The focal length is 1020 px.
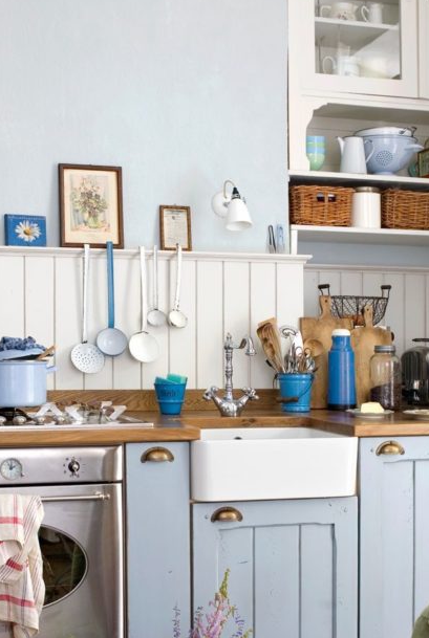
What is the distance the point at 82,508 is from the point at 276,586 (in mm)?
588

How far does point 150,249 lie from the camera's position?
342 cm

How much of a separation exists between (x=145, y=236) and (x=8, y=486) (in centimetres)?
115

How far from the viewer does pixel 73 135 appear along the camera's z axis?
3391mm

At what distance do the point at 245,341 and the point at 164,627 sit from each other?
1.08 metres

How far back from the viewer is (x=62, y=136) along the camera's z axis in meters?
3.38

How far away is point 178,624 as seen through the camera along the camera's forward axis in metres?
2.71

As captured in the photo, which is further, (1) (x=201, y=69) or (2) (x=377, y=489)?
(1) (x=201, y=69)

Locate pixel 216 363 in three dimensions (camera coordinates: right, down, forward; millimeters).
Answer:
(7, 151, 3504)

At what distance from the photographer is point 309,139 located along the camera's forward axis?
3.68m

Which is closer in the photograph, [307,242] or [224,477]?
[224,477]

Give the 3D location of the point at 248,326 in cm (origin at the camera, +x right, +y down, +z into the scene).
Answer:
(12, 3, 354)

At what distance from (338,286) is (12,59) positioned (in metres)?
1.43

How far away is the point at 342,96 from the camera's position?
363 centimetres

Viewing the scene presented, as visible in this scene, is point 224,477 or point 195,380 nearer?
point 224,477

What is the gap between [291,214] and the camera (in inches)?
144

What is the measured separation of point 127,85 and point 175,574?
1.64 meters

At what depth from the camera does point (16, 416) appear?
110 inches

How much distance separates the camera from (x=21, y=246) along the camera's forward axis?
329 centimetres

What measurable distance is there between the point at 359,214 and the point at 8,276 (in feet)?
4.11

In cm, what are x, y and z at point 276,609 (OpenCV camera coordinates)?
(17, 80, 279)
